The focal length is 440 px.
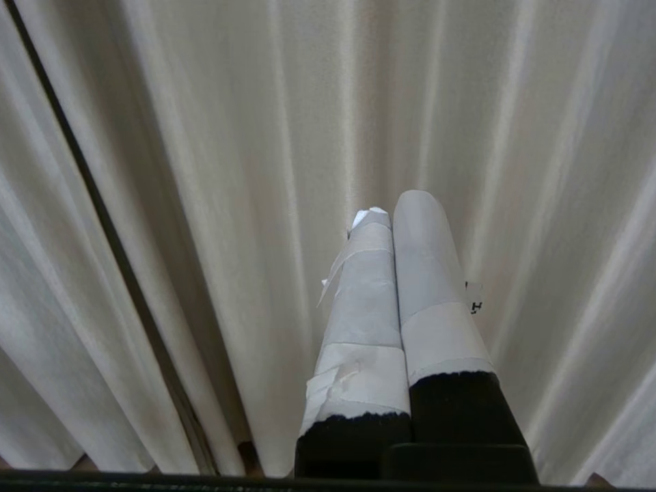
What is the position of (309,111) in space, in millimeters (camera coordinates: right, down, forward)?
(-24, -178, 584)

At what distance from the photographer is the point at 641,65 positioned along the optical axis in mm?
523

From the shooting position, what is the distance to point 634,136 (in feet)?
1.840

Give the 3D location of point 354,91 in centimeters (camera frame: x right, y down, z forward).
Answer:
(3.4, -19.4, 55.1)

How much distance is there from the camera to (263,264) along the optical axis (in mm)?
742

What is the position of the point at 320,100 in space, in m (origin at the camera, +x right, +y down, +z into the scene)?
(-0.008, -0.188, 0.572)

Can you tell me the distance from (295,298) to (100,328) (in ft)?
1.027

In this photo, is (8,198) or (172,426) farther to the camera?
(172,426)

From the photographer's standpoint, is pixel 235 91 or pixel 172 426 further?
pixel 172 426

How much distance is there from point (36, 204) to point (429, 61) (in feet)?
1.774

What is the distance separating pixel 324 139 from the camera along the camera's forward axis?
1.979 feet

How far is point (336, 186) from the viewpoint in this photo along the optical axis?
0.659 m

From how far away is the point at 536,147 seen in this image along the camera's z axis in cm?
60.5

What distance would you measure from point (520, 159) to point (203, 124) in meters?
0.437

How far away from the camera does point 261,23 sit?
0.525 m

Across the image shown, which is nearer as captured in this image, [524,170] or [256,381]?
[524,170]

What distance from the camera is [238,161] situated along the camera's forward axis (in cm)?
61.9

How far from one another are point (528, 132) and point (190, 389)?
0.710 metres

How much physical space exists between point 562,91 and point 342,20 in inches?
12.05

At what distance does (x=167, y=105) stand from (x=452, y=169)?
38.8 centimetres

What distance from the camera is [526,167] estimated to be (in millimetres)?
623
